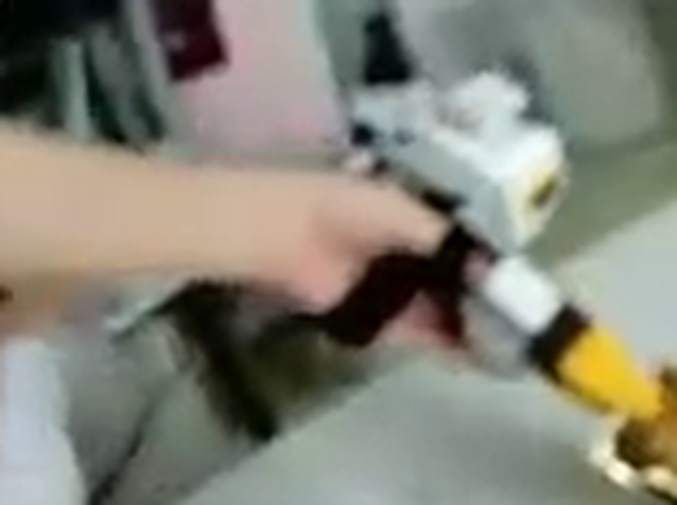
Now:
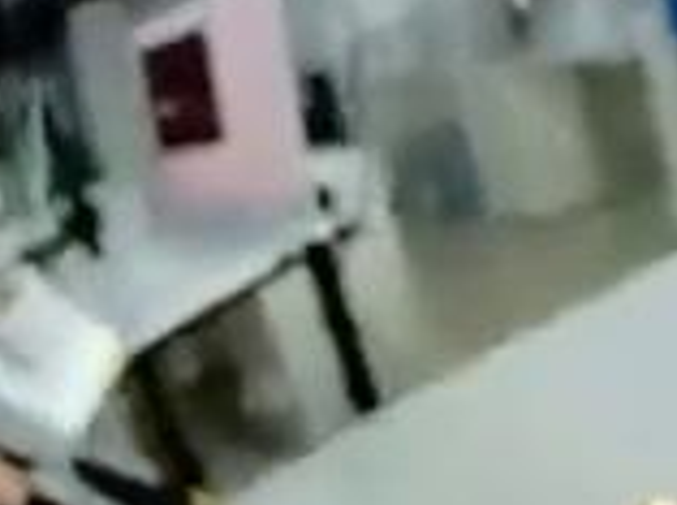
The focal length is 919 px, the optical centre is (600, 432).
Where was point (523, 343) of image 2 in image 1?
[575, 268]
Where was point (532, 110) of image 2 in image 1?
[596, 39]
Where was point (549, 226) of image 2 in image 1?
[619, 154]
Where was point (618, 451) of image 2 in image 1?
hidden
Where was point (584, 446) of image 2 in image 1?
hidden
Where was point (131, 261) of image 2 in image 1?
hidden
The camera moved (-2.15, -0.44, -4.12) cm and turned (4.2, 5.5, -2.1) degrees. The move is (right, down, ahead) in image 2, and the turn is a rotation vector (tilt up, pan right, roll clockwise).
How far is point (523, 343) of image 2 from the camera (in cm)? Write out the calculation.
Same point in image 1: (575, 268)
Lens distortion: small
Corrected for the turn = (575, 268) rotated by (-4.2, -5.5, 2.1) degrees = (492, 333)
Disparity in x = 492 − 523 = -31 px
Pixels from centre = 492 − 600 = -108 px
Depth = (focal length × move right − pixels from centre × move ahead) ÷ disparity = (919 × (-2.15) − (-108) × (-4.12)) ÷ (-31) = (-1975.85 − 444.96) ÷ (-31) = -2420.81 ÷ (-31) = 78.1 cm
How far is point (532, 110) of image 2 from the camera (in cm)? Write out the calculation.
Same point in image 1: (596, 39)
Lens distortion: too large to triangulate
Depth by eye ≈ 370.2 cm
